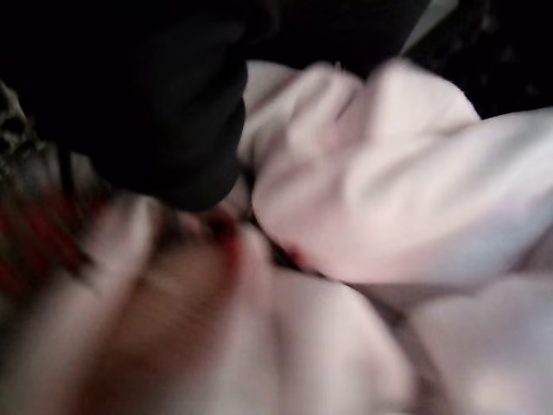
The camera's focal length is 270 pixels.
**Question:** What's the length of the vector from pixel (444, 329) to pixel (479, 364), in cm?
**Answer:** I get 1.2 cm.

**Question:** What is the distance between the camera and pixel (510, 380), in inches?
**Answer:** 2.8 in from the camera.

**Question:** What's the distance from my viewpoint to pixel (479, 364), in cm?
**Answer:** 7.6 cm, roughly.

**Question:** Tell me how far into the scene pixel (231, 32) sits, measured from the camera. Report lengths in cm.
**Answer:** About 6.3 cm.

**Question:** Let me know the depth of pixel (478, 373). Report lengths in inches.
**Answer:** It's 2.9 in away.

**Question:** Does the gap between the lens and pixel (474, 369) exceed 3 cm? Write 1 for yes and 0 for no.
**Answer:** 1

